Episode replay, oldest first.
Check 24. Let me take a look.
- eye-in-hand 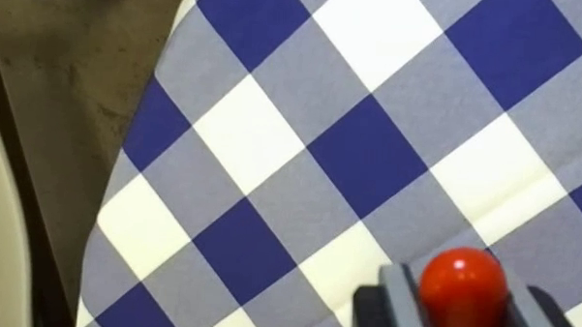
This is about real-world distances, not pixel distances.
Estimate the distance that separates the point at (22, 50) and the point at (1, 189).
0.66 meters
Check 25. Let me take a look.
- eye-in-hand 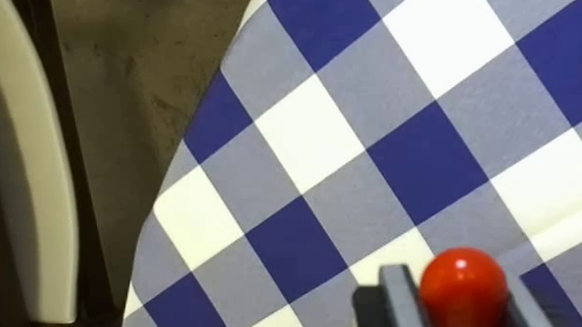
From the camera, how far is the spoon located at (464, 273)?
0.15 meters
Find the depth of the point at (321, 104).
0.35 meters
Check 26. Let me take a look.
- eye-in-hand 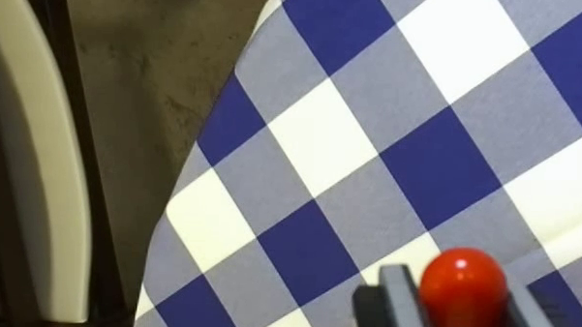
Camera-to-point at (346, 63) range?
0.34 meters
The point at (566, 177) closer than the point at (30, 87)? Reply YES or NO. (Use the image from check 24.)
YES
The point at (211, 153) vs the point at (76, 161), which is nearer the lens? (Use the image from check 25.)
the point at (211, 153)
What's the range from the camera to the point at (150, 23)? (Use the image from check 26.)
1.48 meters
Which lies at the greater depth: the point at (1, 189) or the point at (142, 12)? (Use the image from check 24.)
the point at (142, 12)
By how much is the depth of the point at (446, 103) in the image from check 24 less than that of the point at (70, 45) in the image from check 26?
0.82 meters
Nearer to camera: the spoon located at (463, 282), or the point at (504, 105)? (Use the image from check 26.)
the spoon located at (463, 282)
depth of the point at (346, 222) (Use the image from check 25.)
0.35 meters
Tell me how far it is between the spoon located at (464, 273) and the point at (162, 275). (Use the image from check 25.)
0.28 meters
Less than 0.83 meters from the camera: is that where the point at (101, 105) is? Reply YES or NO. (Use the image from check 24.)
NO
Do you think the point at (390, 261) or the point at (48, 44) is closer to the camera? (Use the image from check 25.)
the point at (390, 261)
